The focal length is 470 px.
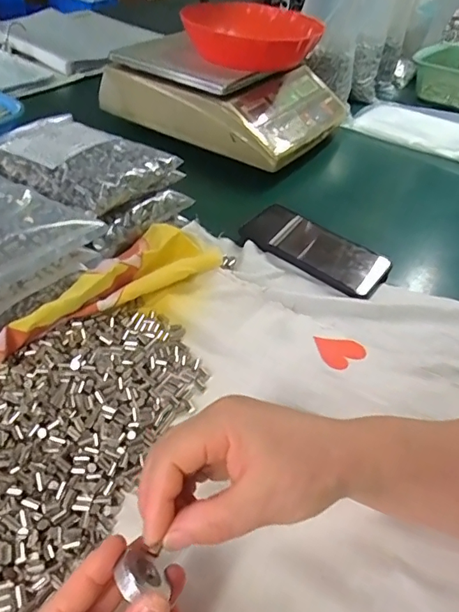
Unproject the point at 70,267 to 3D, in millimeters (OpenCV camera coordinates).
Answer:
(-135, -33, 403)

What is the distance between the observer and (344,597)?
28.3 centimetres

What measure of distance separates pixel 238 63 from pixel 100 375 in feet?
1.79

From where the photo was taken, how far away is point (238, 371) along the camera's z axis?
1.318ft

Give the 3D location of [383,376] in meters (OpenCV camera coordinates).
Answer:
(0.133, 0.061, 0.411)

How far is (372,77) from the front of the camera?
3.060ft

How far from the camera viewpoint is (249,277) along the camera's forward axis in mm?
484

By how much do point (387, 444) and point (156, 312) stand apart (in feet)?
0.84

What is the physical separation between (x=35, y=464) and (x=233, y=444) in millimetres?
152

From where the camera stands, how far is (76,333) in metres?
0.40

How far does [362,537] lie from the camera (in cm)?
31.0

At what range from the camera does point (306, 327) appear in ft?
1.48

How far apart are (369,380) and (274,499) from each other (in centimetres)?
20.6

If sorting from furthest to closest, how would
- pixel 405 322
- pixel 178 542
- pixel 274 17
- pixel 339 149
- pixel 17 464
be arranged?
pixel 339 149 → pixel 274 17 → pixel 405 322 → pixel 17 464 → pixel 178 542

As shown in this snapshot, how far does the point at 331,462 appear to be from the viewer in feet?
0.77

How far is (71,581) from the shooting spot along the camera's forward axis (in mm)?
217

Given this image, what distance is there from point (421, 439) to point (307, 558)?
0.347 feet

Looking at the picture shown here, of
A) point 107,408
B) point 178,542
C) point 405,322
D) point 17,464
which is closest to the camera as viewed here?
point 178,542

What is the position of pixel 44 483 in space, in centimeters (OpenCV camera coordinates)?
(-11.8, 11.3, 30.1)

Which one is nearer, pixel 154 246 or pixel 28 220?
pixel 28 220

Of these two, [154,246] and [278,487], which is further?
[154,246]

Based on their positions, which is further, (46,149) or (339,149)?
(339,149)

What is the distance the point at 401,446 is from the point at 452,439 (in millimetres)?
34
